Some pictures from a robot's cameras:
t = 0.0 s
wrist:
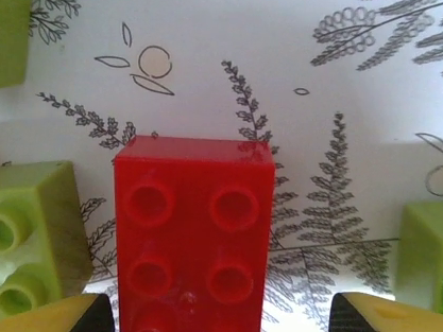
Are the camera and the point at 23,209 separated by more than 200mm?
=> no
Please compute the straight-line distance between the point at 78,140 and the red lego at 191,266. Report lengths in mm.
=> 41mm
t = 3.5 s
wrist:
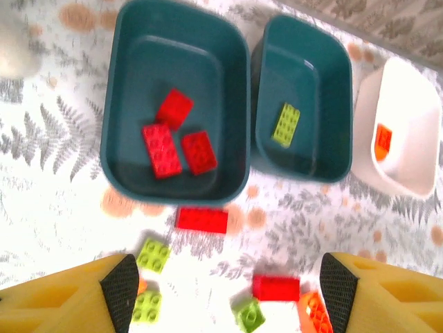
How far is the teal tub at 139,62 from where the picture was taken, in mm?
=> 355mm
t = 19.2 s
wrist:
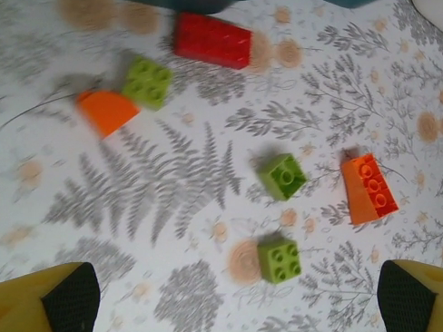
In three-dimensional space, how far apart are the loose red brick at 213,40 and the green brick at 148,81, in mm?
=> 66mm
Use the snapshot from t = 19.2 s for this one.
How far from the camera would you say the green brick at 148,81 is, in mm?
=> 266mm
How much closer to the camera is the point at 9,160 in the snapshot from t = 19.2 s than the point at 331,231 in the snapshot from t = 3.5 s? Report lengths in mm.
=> 192mm
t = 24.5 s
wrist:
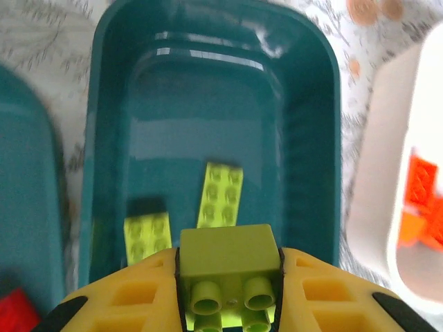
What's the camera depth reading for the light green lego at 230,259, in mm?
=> 84mm
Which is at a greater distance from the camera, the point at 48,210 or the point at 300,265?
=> the point at 48,210
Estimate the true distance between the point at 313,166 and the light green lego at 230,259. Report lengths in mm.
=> 149mm
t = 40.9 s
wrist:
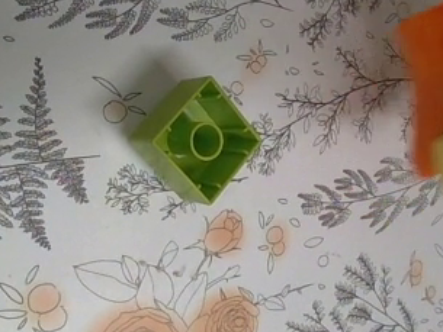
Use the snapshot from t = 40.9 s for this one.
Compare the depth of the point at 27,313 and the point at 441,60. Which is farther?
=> the point at 441,60
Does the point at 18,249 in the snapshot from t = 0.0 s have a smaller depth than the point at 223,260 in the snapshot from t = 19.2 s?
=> yes
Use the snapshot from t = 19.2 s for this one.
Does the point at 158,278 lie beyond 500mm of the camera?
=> no
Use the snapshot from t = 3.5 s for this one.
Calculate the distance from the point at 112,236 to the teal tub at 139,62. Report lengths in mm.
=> 223mm
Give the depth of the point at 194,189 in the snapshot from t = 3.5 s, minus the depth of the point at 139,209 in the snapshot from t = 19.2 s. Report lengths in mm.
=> 70mm
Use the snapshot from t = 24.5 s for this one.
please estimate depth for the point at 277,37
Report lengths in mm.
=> 207mm
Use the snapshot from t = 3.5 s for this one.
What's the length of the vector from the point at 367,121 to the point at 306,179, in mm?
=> 190mm
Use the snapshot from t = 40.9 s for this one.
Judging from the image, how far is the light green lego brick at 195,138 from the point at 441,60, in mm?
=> 102mm
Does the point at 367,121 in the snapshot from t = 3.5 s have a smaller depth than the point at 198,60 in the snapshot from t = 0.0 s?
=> no
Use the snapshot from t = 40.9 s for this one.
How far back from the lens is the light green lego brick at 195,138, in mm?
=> 194mm
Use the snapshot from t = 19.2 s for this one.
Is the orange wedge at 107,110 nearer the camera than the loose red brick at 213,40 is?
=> yes
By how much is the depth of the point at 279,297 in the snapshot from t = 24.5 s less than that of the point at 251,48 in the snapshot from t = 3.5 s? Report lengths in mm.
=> 371mm
